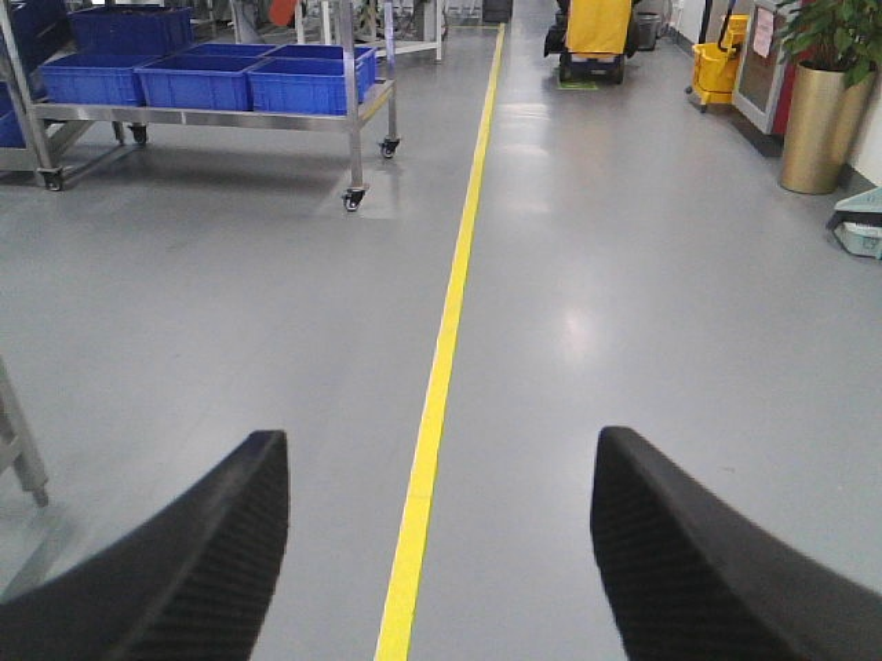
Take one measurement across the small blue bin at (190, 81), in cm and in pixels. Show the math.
Actual size ≈ 46.6 cm
Edges: (140, 79), (246, 84)
Size in the image = √((246 − 140)² + (84 − 79)²) = 106 px
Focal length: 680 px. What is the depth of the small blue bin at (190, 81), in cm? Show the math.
Distance = focal length × actual size ÷ size in the image = 680 × 46.6 ÷ 106 = 298.9 cm
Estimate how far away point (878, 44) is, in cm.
276.6
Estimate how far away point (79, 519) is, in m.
1.460
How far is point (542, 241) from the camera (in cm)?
270.0
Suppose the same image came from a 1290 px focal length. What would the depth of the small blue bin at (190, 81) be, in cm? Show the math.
Distance = focal length × actual size ÷ size in the image = 1290 × 46.6 ÷ 106 = 567.1 cm
